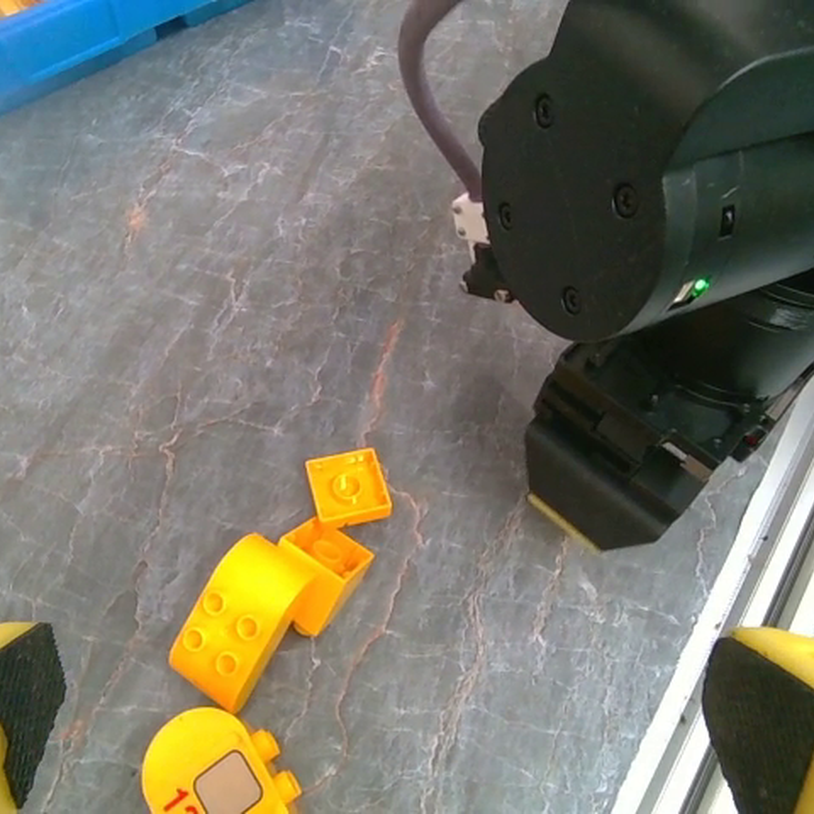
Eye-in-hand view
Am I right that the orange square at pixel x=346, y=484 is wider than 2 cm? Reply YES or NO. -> YES.
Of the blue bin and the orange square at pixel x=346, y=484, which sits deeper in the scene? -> The blue bin.
